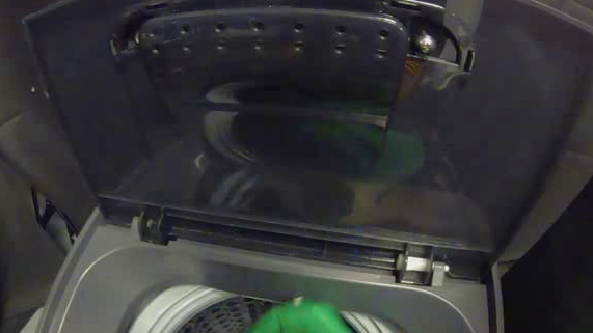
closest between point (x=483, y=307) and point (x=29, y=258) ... Point (x=483, y=307)
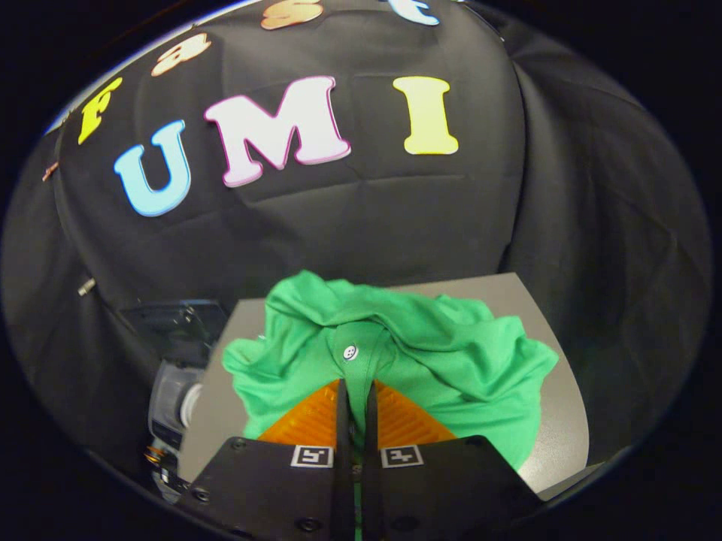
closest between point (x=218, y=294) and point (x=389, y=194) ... Point (x=389, y=194)
